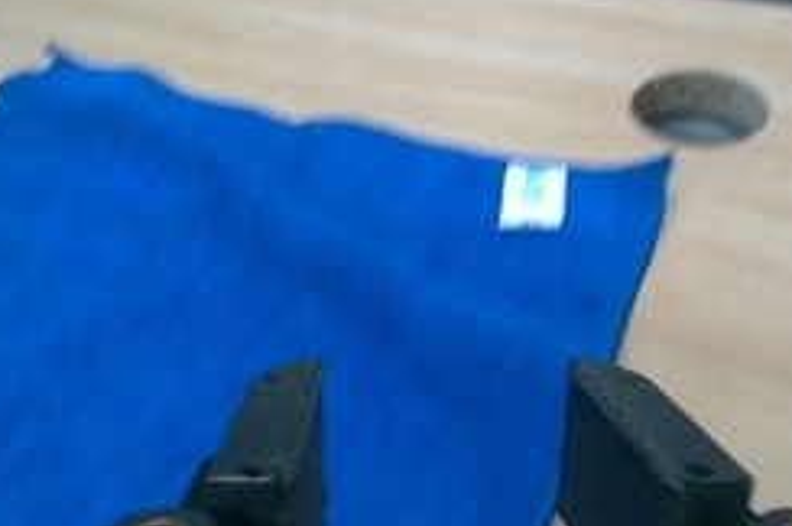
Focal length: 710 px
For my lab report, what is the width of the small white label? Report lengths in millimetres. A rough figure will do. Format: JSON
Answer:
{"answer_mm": 20}
